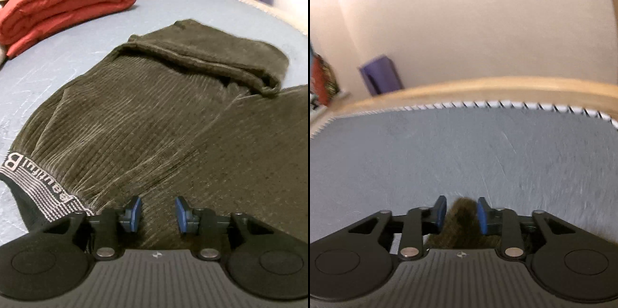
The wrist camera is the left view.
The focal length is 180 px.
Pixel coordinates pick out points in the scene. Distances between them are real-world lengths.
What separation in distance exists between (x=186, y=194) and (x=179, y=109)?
107 millimetres

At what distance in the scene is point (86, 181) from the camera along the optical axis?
0.534 feet

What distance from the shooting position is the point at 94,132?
198 millimetres

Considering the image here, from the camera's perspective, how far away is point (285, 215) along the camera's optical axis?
13.9 centimetres

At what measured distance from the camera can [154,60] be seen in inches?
10.96

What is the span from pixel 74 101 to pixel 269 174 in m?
0.26

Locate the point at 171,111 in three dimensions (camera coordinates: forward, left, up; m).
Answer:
(0.211, -0.021, 0.052)

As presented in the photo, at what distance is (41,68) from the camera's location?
13.54 inches

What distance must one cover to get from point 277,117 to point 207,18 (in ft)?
1.63

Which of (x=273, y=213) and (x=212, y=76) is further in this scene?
(x=212, y=76)

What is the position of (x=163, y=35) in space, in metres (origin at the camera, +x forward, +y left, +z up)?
(0.342, -0.019, 0.274)

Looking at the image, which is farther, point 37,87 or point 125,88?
point 37,87

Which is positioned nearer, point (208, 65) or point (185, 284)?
point (185, 284)

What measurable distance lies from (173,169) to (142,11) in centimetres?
67.4

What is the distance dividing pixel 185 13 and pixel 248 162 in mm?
613

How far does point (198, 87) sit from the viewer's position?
234 millimetres

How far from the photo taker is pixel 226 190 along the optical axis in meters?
0.16

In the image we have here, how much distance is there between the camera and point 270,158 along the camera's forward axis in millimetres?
175

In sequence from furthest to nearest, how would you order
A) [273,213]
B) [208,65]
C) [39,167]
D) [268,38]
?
1. [268,38]
2. [208,65]
3. [39,167]
4. [273,213]

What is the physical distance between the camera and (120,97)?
0.763 feet

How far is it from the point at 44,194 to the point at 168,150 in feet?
0.45

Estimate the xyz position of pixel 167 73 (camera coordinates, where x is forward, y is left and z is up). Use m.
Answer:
(0.256, -0.020, 0.125)

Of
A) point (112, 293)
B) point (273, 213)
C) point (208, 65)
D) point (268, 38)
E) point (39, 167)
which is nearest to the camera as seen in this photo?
point (112, 293)
